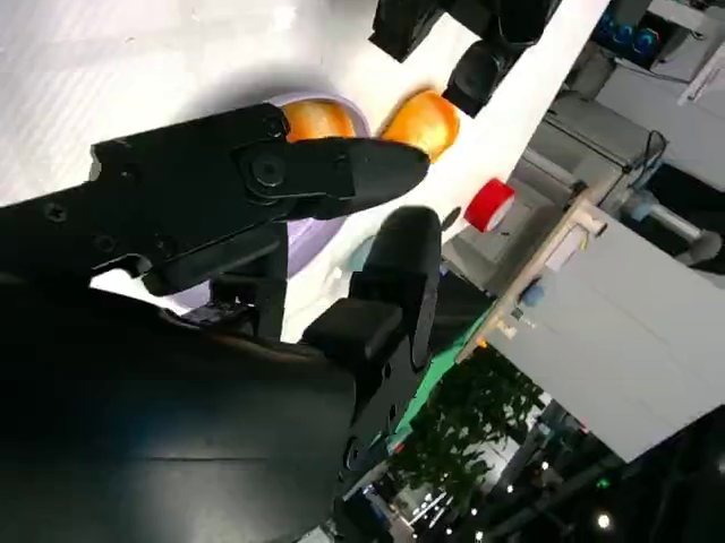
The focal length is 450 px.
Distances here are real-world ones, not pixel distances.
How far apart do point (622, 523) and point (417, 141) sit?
490.0 cm

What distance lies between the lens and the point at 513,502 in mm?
5013

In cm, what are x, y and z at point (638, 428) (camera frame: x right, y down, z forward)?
(148.4, 82.6, 236.9)

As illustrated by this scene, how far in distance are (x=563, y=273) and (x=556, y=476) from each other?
369.4 cm

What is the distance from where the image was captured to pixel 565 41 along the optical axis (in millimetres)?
607

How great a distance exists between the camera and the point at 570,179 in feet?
6.30

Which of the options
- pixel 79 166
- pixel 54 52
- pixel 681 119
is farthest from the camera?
pixel 681 119

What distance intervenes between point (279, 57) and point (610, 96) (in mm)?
2890

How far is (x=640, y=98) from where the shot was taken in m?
2.49

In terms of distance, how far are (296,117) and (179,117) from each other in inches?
3.26

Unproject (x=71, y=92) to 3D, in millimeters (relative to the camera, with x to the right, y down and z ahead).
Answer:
(-128, -81, 194)

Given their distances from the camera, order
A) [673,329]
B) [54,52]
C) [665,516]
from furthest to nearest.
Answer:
[665,516] > [673,329] > [54,52]

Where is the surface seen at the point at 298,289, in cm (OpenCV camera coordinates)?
(-7.3, 1.5, 50.2)

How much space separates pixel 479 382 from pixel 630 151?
2.69m

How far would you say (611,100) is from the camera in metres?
2.57

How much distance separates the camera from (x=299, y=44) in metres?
0.27

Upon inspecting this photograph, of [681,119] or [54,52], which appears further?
[681,119]

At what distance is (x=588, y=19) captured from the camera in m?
0.61

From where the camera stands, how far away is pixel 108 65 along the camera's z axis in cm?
19.7

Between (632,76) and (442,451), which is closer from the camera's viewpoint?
(632,76)

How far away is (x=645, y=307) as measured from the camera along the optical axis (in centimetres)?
202.7

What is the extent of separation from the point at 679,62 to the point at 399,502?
13.487 feet

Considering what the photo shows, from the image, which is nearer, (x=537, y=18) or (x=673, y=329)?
(x=537, y=18)
